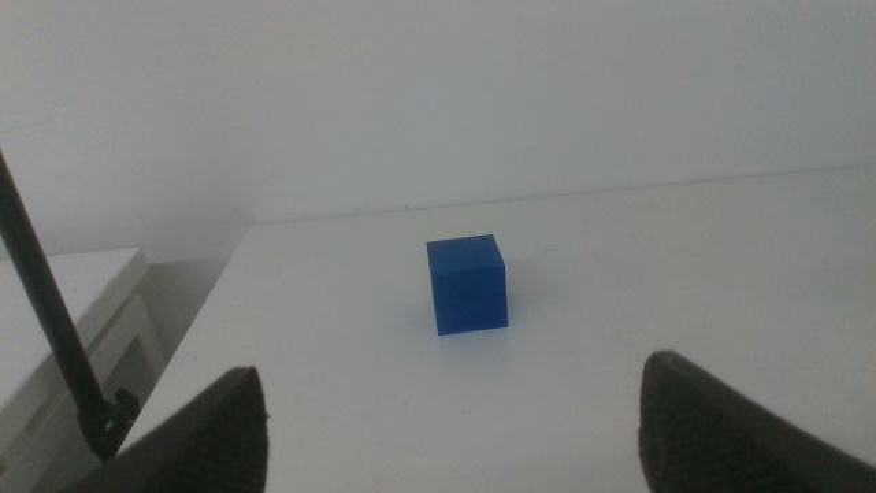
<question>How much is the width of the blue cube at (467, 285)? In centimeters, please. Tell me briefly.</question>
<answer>The real-world width of the blue cube at (467, 285) is close to 5.1 centimeters.</answer>
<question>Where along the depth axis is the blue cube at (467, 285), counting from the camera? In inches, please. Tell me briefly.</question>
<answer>The z-distance from the camera to the blue cube at (467, 285) is 16.5 inches.</answer>
